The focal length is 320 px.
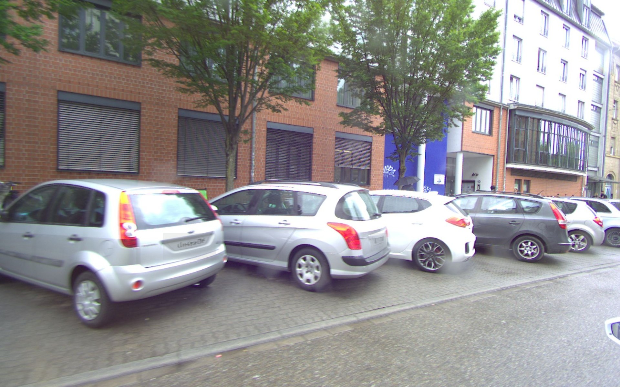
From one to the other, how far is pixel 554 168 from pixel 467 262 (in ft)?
81.0

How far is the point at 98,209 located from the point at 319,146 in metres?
12.6

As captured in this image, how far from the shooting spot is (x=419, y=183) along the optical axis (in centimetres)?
1933

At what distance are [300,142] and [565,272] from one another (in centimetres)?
1106

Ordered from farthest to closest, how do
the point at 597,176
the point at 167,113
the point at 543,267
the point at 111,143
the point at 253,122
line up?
the point at 597,176 → the point at 253,122 → the point at 167,113 → the point at 111,143 → the point at 543,267

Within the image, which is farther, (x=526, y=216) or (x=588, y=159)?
(x=588, y=159)

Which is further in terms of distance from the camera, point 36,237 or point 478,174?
point 478,174

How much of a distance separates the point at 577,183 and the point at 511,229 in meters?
29.8

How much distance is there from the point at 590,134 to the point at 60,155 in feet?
137

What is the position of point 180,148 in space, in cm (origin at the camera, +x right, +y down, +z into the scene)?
(-511, -175, 1238)

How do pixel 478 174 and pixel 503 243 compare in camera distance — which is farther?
pixel 478 174

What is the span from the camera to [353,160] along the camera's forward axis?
1675 centimetres

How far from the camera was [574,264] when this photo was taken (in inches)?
281

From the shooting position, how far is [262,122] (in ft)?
45.3

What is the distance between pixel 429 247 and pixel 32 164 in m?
12.0

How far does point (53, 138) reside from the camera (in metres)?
10.4

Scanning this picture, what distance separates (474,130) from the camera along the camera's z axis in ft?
71.6

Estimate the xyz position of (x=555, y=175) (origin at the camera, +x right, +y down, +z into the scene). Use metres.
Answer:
(21.07, -1.69, 27.51)

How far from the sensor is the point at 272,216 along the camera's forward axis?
489 cm

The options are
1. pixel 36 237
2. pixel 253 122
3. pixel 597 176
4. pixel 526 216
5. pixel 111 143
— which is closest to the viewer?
pixel 36 237

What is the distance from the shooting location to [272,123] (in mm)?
14141

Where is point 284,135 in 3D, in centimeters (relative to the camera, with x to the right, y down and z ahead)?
(-131, -271, 1492)

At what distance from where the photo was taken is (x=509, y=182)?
23918 millimetres
